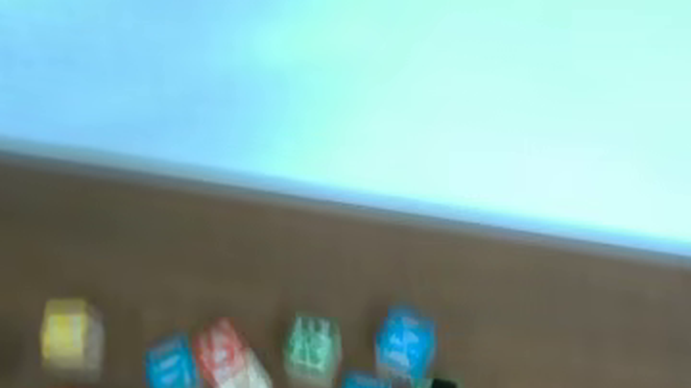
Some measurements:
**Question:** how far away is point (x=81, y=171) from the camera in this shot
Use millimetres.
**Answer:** Somewhere near 550 millimetres.

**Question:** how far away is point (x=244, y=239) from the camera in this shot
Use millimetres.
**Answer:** Somewhere near 497 millimetres.

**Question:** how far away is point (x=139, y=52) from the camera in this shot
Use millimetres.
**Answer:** Somewhere near 416 millimetres.

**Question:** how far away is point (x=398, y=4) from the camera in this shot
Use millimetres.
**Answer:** Somewhere near 331 millimetres.

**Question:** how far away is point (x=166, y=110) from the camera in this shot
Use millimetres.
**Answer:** Somewhere near 465 millimetres.

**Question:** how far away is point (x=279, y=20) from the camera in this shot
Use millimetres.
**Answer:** Somewhere near 361 millimetres.

